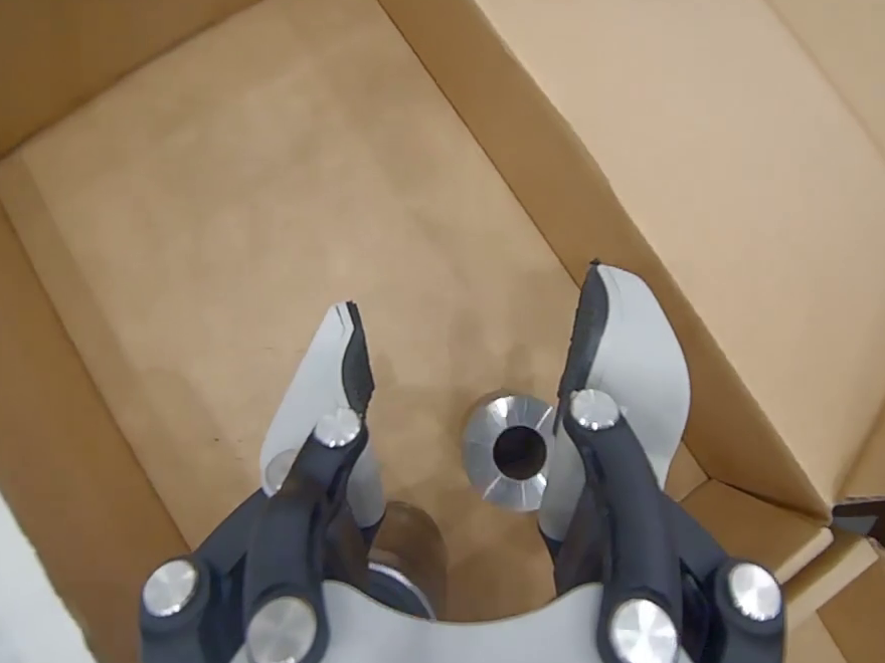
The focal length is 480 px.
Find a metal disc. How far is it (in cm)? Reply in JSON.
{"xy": [507, 440], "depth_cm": 20.0}
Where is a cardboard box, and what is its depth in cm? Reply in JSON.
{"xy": [212, 120], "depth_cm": 21.9}
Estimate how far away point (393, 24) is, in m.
0.228
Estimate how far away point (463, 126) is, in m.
0.224
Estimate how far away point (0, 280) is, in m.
0.184
